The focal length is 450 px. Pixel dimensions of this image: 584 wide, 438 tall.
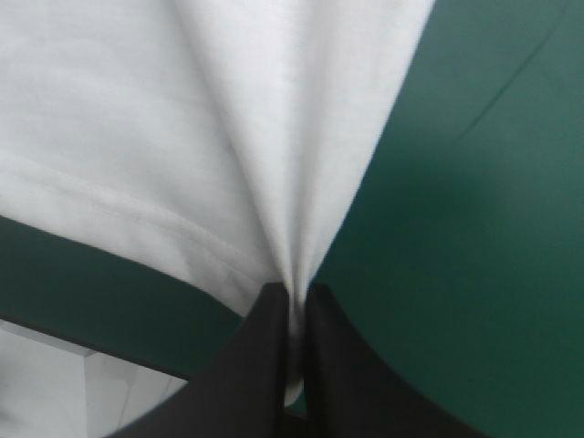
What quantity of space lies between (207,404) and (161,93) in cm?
9.0

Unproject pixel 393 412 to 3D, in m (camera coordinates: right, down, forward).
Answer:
(0.015, 0.031, 0.065)

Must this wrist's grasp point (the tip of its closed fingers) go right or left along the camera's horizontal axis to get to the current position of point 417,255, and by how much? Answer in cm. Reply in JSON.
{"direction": "right", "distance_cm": 3.8}

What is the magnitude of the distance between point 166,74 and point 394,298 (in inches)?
3.85

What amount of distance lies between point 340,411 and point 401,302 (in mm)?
86

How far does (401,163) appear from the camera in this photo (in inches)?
5.11

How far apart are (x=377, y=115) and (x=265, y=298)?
0.190 ft

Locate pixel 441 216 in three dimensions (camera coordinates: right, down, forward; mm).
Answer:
(45, 6, 135)

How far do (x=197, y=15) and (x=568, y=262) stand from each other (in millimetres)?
127

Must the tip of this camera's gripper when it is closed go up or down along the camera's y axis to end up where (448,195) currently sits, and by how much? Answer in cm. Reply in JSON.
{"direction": "up", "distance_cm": 3.3}

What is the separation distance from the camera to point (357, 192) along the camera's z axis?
0.442 ft

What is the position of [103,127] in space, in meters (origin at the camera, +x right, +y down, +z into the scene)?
(-0.055, -0.021, 0.134)

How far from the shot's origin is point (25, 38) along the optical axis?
0.125 m

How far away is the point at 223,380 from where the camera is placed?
0.245ft

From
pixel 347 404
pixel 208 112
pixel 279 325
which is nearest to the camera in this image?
pixel 347 404

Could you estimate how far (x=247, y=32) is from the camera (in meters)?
0.115

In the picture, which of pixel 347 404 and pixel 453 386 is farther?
pixel 453 386

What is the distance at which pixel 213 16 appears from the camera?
0.114 metres

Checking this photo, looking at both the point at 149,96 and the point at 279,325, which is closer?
the point at 279,325

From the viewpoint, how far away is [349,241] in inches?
5.52

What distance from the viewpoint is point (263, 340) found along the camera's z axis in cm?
8.8

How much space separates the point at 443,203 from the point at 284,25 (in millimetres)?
68

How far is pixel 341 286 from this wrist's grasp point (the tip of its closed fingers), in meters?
0.029

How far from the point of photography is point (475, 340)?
149 millimetres

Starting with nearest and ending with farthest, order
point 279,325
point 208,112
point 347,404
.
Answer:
point 347,404 → point 279,325 → point 208,112

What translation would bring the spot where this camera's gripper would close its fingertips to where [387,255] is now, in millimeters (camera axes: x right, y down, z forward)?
(29, -14, 19)

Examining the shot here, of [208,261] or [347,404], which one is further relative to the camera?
[208,261]
